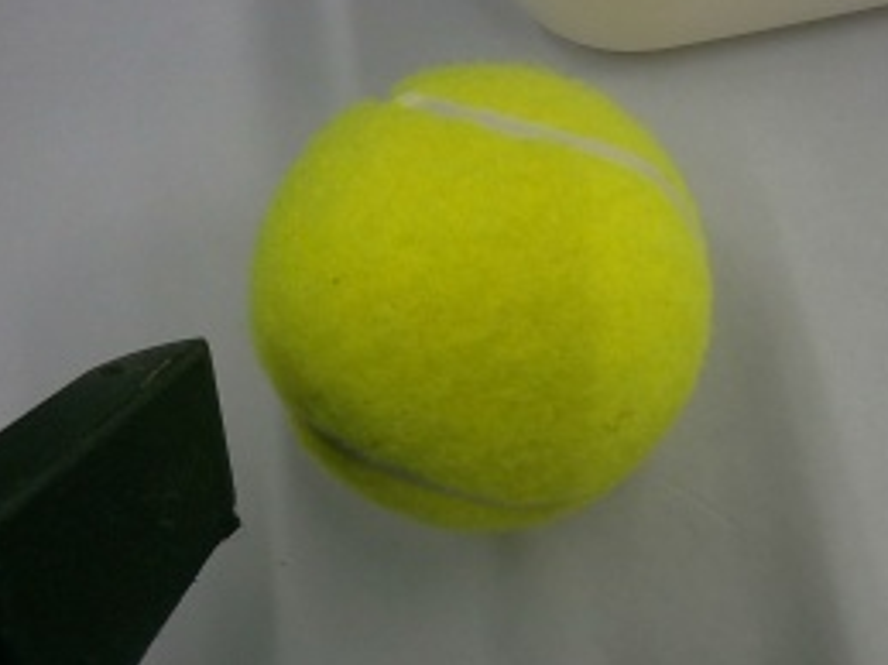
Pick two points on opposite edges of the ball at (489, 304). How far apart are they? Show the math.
True size ≈ 5.7 cm
Edges: (388, 101), (589, 502)
Apparent size = √((589 − 388)² + (502 − 101)²) = 449 px
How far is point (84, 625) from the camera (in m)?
0.065
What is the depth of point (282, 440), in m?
0.144
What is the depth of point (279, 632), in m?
0.134
